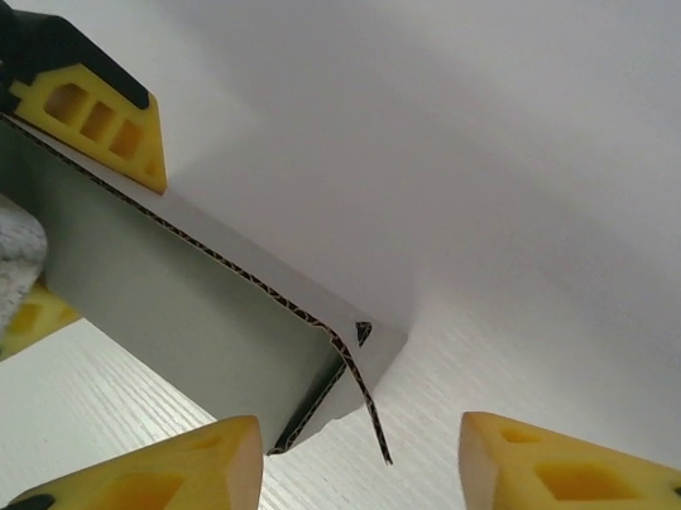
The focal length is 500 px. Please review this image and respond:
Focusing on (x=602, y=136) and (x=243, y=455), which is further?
(x=602, y=136)

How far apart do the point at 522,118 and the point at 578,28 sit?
2.15 inches

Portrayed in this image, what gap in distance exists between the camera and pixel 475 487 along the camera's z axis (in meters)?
0.082

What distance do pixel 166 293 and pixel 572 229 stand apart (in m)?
0.177

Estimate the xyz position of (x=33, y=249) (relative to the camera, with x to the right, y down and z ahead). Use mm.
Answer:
(-43, -1, 70)

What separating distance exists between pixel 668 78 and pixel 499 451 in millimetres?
228

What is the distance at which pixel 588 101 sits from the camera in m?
0.229

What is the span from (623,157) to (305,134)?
0.153 m

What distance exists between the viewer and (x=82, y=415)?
24.9 cm

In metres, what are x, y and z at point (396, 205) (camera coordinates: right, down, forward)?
(0.027, -0.024, 0.238)

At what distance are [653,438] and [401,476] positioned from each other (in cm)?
10.5

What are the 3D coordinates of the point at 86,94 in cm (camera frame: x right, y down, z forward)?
(-6.3, -4.0, 12.2)

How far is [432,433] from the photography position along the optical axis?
215 mm

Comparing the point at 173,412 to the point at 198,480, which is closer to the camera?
the point at 198,480

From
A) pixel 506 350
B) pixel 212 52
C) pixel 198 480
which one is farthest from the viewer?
pixel 212 52

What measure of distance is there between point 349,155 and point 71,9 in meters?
0.205

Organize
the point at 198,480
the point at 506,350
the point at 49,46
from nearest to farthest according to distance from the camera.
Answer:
the point at 198,480 < the point at 49,46 < the point at 506,350

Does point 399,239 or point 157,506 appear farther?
point 399,239

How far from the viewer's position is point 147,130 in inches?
5.69

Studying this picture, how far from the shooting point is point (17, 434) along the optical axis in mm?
254

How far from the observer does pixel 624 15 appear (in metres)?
0.234

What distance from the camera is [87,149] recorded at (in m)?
0.130

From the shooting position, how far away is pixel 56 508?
6.3 cm
